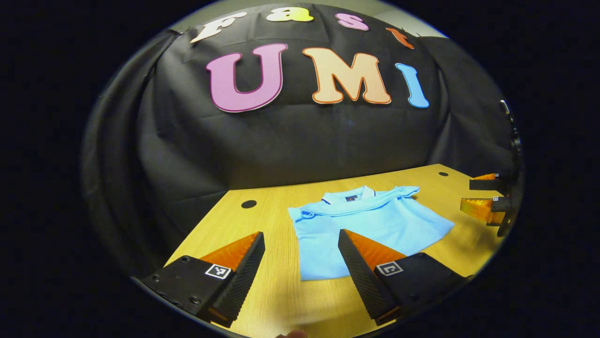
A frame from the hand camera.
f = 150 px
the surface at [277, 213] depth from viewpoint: 381 mm
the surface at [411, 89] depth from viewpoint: 427 mm
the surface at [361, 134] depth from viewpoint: 502 mm
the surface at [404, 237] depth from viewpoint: 215 mm
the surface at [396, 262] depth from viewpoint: 61 mm
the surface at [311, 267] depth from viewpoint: 201 mm
